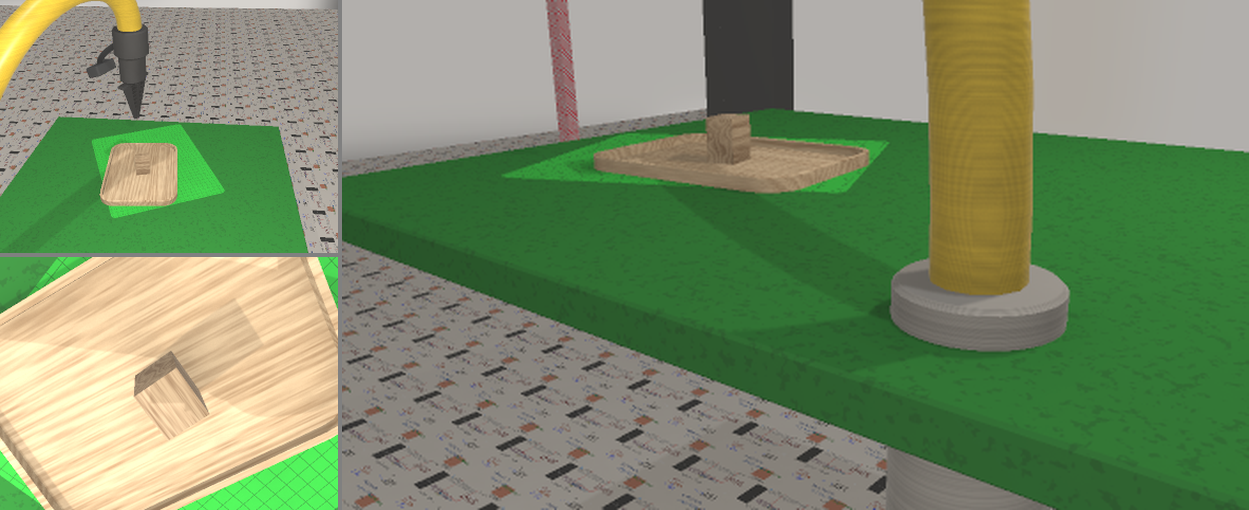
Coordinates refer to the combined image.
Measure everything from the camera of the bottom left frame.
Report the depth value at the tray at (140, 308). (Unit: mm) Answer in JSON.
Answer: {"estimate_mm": 261}
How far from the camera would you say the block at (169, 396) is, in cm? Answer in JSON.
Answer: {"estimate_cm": 23.2}
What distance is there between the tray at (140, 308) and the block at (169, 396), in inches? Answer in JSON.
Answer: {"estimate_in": 2.6}
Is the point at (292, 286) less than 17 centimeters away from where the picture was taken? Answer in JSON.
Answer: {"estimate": false}
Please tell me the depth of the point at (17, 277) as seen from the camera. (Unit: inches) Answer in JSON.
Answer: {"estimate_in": 9.9}
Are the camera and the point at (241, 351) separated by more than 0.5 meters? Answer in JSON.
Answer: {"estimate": false}
